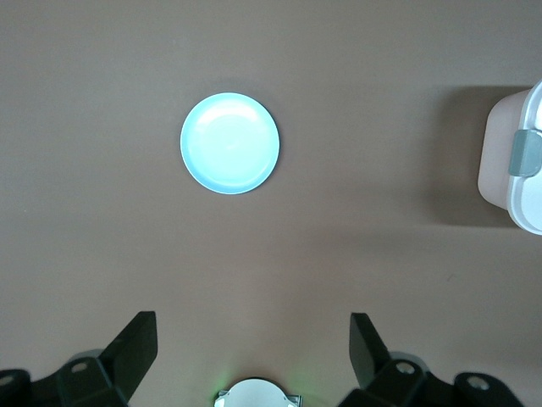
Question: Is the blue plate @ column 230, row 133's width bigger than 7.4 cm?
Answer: yes

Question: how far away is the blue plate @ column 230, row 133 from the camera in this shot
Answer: About 61.4 cm.

